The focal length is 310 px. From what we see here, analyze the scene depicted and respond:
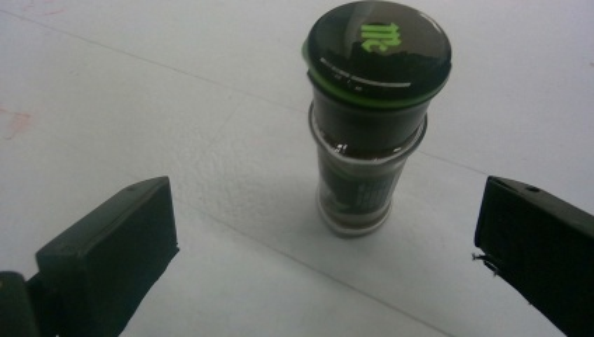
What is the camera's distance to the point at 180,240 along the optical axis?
0.178 m

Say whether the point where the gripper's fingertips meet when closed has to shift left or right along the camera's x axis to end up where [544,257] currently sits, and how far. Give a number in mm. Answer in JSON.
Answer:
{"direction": "right", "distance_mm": 49}

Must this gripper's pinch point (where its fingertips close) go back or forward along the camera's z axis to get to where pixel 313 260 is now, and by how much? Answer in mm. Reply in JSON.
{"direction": "forward", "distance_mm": 54}

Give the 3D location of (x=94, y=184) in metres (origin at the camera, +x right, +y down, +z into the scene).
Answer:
(-0.136, 0.011, 0.204)

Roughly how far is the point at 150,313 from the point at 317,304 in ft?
0.288

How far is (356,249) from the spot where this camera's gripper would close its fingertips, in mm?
71

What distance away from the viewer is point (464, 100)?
209 millimetres

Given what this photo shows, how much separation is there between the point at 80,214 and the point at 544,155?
29.2 centimetres

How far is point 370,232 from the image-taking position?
0.559 feet

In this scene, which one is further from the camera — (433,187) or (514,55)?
(514,55)

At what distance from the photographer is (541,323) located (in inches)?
5.59

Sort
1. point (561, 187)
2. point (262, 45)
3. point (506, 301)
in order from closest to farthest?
point (506, 301)
point (561, 187)
point (262, 45)

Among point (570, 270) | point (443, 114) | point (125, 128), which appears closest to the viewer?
point (570, 270)

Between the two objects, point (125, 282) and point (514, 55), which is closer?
point (125, 282)

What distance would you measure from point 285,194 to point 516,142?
0.149 meters

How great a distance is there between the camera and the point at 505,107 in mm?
203

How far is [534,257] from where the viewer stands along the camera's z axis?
0.073m

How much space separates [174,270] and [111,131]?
0.123 meters

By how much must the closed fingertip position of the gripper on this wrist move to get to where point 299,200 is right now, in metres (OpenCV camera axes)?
(-0.007, 0.013, 0.072)

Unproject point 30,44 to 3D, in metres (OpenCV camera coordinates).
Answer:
(-0.256, -0.119, 0.291)

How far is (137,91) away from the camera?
0.243m

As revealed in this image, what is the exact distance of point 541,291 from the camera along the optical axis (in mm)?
72

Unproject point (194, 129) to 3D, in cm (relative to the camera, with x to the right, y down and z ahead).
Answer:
(-7.4, -2.7, 21.8)

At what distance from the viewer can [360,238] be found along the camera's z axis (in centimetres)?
17.0

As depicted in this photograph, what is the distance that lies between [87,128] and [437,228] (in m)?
0.253

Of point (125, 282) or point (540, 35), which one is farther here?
point (540, 35)

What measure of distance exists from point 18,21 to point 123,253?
0.386 meters
